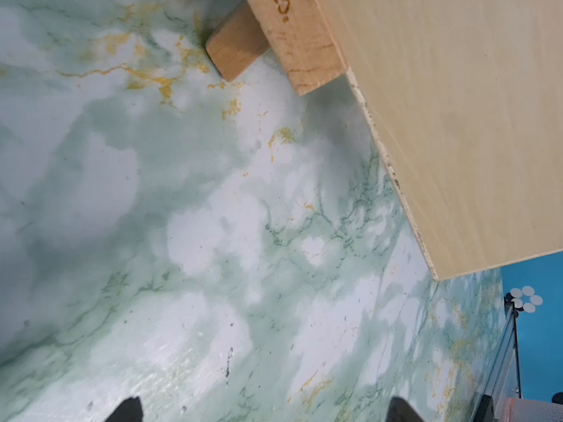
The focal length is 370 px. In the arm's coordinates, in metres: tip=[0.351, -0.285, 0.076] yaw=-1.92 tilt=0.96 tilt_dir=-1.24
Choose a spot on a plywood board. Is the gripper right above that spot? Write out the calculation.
Plywood board: pixel (549, 38)
Where the gripper would land: (141, 368)
Error right in the image ≈ 0.091 m
Error up in the image ≈ 0.111 m
Image right, in the arm's axes = (cos(yaw), sin(yaw)) = (cos(-1.92), sin(-1.92)) = (-0.342, -0.940)
Image up, in the arm's axes = (-sin(yaw), cos(yaw)) = (0.940, -0.342)
Move = error right × image right + error up × image up = 0.091 × (-0.342, -0.940) + 0.111 × (0.940, -0.342) = (0.073, -0.124) m
Goal = tip + move = (0.351, -0.285) + (0.073, -0.124) = (0.424, -0.409) m
Distance to move = √(0.073² + (-0.124)²) = 0.144 m
Lined up (within 0.02 m)? 0.144 ≥ 0.02, so no
